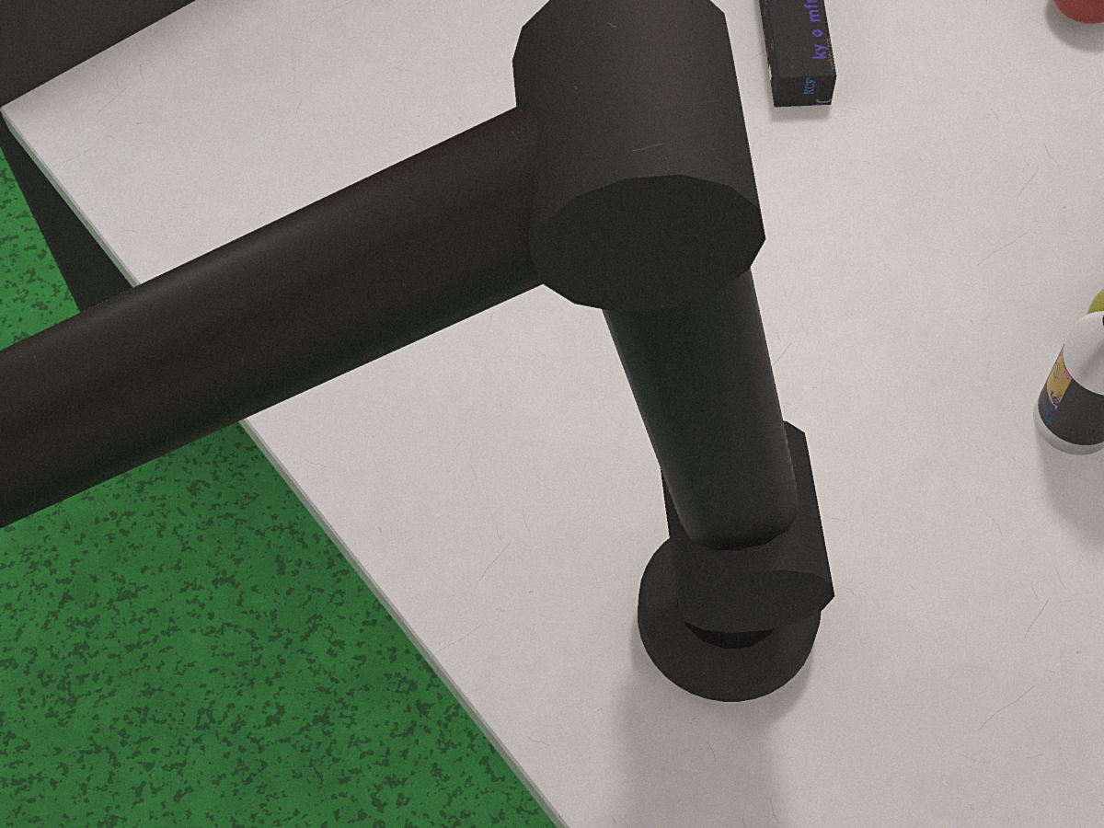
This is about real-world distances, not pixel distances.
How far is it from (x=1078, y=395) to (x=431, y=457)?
459 mm

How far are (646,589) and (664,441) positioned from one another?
28.3 centimetres

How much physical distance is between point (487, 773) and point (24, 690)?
1.652 ft

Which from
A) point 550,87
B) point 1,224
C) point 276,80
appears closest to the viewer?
point 550,87

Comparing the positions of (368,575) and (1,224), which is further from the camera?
(1,224)

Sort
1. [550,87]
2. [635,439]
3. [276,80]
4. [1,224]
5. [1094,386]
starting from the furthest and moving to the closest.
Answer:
1. [1,224]
2. [276,80]
3. [635,439]
4. [1094,386]
5. [550,87]

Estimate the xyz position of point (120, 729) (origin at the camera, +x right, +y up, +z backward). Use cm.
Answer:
(-45.3, -33.1, -173.9)

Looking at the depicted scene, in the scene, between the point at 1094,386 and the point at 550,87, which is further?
the point at 1094,386

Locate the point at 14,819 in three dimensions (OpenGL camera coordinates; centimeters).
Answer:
(-55.1, -41.5, -169.4)

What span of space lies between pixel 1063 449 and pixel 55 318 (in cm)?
125.8

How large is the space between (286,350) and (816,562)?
15.96 inches

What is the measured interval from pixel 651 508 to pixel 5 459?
57.4cm

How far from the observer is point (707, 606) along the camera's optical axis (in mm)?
990

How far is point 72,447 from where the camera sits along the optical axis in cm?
70.1

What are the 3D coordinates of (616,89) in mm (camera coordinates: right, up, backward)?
(25, 125, -639)

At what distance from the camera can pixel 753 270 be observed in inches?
50.69

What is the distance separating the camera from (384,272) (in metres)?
0.668

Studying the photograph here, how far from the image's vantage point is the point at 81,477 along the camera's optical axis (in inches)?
28.13

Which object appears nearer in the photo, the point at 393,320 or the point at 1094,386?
the point at 393,320

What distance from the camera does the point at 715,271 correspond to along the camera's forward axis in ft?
2.224

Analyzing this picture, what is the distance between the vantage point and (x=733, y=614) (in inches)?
39.51

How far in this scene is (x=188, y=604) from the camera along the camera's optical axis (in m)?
1.807

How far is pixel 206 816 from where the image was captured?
1.692 metres
